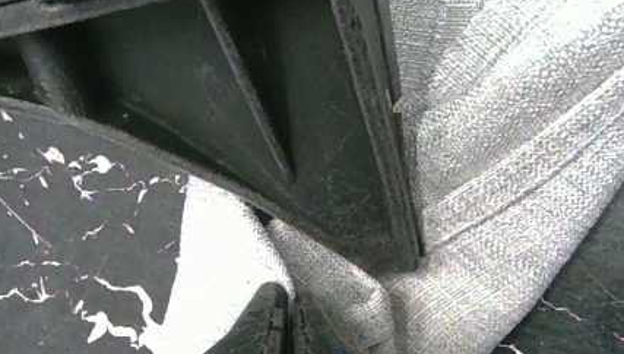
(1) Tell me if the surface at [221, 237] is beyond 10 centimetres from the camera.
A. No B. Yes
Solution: B
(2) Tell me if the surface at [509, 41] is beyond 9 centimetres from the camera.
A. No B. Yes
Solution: B
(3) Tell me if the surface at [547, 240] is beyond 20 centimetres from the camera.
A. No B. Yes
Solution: A
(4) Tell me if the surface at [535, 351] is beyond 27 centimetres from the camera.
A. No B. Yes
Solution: A
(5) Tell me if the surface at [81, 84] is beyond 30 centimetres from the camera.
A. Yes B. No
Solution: B
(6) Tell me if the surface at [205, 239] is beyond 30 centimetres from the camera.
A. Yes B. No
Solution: B
